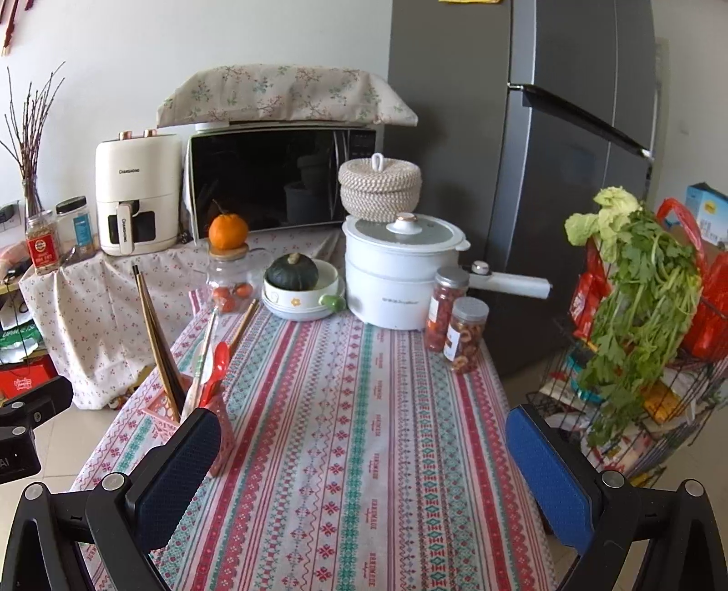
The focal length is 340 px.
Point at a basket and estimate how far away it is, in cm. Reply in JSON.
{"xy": [380, 187], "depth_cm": 60.1}
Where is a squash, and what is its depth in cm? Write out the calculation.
Pixel: (294, 272)
Edge pixels: (266, 271), (318, 271)
Size in pixels = 318 - 266 = 52 px
Physical size ≈ 10.4 cm
Depth = focal length × physical size / size in pixels = 340 × 10.4 / 52 = 68.0 cm
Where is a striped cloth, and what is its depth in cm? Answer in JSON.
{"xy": [370, 470], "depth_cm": 38.5}
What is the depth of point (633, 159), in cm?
83.9
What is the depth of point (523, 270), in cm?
76.3
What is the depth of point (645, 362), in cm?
26.5
